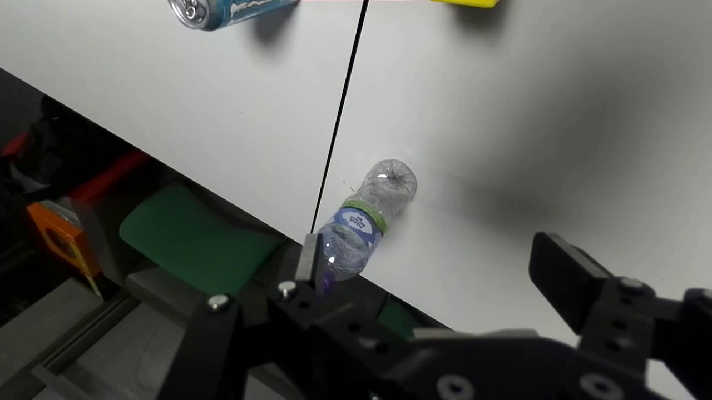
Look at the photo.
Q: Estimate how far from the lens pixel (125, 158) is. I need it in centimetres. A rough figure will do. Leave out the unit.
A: 124
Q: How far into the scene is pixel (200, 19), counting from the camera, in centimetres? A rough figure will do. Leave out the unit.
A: 41
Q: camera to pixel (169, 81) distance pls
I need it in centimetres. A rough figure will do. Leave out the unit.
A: 73
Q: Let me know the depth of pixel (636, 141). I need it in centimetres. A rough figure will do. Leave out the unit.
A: 44
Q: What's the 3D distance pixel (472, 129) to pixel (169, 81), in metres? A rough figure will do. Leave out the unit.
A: 0.54
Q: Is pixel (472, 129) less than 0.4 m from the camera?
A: No.
